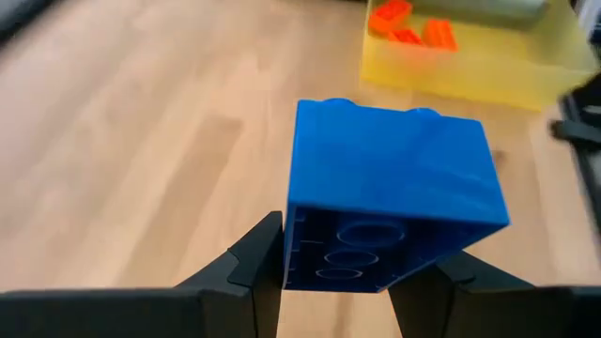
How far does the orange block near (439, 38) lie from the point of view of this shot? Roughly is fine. About 41 centimetres.
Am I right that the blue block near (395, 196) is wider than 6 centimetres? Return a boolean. false
